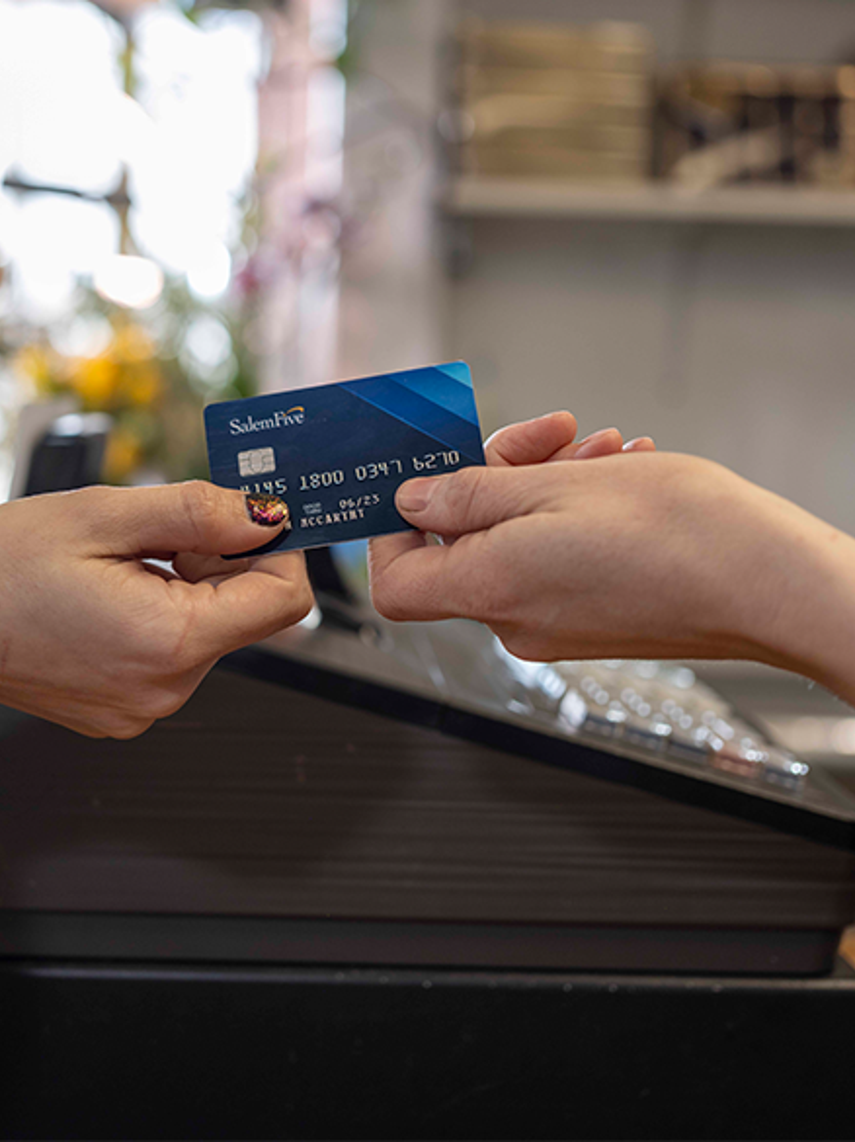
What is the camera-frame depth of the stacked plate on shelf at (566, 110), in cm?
165.0
